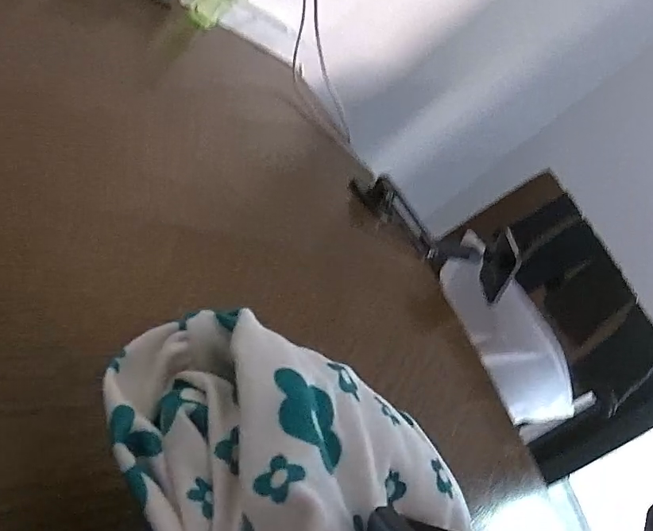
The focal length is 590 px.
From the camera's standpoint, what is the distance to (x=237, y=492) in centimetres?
12.1

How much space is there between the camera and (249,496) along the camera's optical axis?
11.7 centimetres

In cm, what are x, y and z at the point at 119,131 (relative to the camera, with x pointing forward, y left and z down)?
(33.9, 12.3, -8.6)

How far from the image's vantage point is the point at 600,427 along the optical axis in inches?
47.28

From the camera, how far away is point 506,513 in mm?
412

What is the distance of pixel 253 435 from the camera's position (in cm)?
12.5

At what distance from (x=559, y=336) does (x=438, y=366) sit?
55.0 centimetres

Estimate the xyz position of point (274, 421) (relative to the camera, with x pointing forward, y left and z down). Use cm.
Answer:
(12.9, 1.2, 3.5)

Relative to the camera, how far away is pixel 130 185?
1.020 ft

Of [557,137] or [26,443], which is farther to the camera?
[557,137]

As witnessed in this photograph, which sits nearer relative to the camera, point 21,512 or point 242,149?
point 21,512

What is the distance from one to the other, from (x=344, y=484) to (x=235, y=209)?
27.3 centimetres

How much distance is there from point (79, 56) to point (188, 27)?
0.244 m

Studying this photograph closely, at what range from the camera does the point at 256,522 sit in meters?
0.116

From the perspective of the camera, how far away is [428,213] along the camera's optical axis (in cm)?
143.2

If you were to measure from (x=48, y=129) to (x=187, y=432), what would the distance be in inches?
9.01

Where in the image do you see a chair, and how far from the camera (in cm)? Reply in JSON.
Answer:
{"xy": [551, 255], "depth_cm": 99.5}

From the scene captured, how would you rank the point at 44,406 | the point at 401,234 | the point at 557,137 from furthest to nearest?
the point at 557,137
the point at 401,234
the point at 44,406
